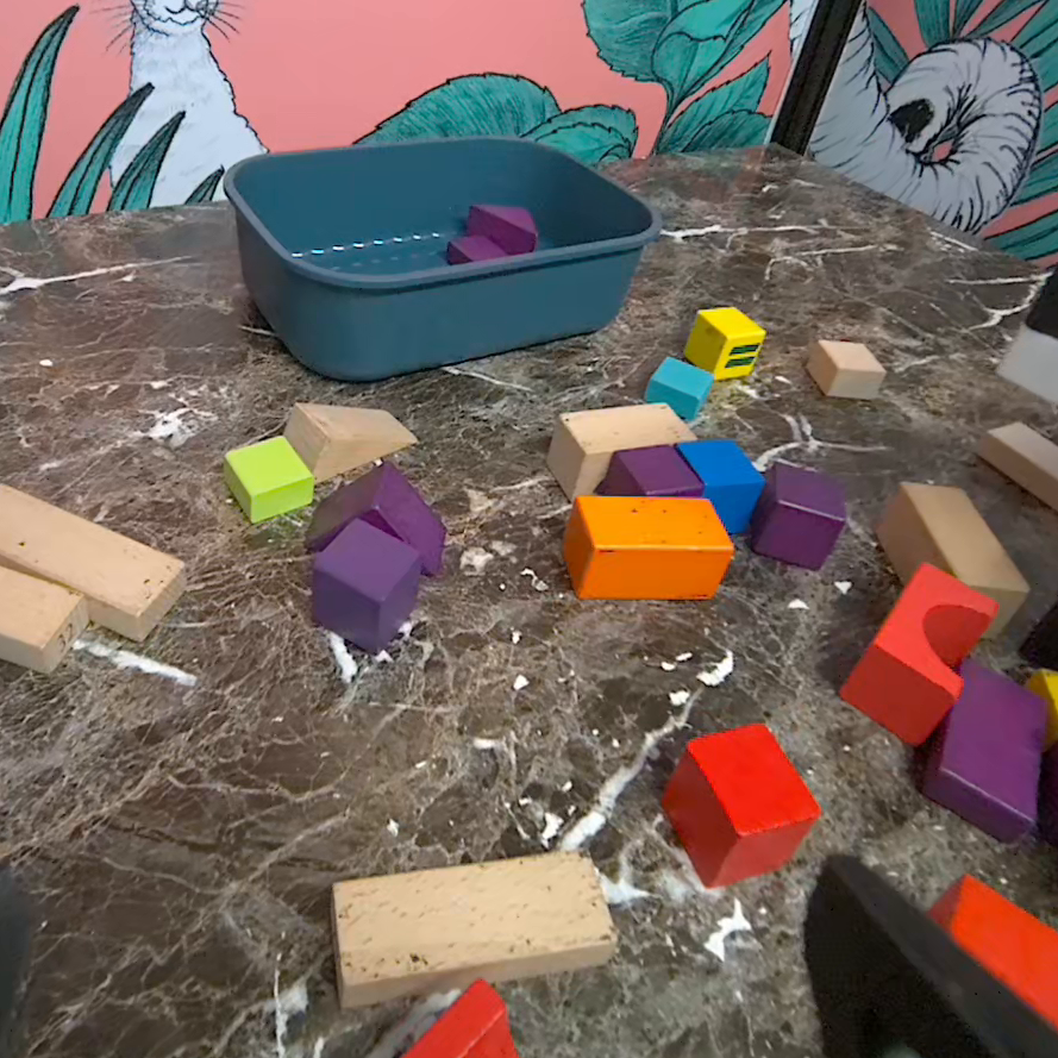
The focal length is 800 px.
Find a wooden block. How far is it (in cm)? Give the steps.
Location: (506, 920)
Opposite edges: (336, 945), (608, 909)
Apparent size = √((608 - 336)² + (945 - 909)²) = 274 px
Real size ≈ 7.5 cm
Depth = focal length · real size / apparent size = 800 · 7.5 / 274 = 21.9 cm
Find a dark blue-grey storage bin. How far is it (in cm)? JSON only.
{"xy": [363, 295], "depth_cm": 39.4}
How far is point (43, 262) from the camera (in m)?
0.49
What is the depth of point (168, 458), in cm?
36.5
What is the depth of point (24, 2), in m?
0.51
